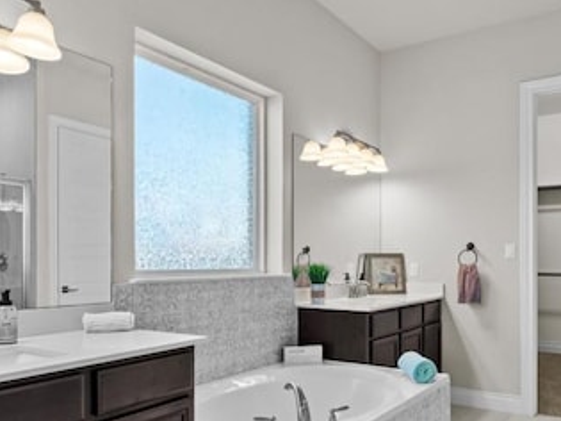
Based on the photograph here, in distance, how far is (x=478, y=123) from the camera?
170 inches

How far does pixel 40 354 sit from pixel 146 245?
979mm

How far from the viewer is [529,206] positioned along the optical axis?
405 centimetres

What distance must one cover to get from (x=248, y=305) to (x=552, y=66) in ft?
9.19

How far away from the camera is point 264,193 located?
3495 mm

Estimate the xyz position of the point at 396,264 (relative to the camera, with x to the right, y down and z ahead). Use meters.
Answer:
(0.90, 0.43, 4.34)

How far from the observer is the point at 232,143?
3.32 meters

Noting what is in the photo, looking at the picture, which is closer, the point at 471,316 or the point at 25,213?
the point at 25,213

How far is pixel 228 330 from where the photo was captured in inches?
115

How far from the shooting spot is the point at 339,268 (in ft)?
13.4

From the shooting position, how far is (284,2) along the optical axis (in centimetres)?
358

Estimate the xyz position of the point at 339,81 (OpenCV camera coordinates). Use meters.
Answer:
(0.43, -0.94, 4.17)

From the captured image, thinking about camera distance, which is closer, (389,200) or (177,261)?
(177,261)

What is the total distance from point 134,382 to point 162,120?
1.48 meters

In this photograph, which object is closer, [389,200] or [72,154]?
[72,154]

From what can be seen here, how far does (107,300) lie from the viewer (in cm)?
232

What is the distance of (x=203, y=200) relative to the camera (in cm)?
308

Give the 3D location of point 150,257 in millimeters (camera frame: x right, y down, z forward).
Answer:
(-632, 233, 2720)

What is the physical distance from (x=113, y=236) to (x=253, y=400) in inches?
42.4

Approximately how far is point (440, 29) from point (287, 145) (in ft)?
5.76

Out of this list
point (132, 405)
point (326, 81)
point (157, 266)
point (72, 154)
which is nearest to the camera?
point (132, 405)

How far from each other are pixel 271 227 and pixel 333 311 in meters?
0.64

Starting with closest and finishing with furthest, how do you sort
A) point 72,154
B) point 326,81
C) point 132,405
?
point 132,405 < point 72,154 < point 326,81
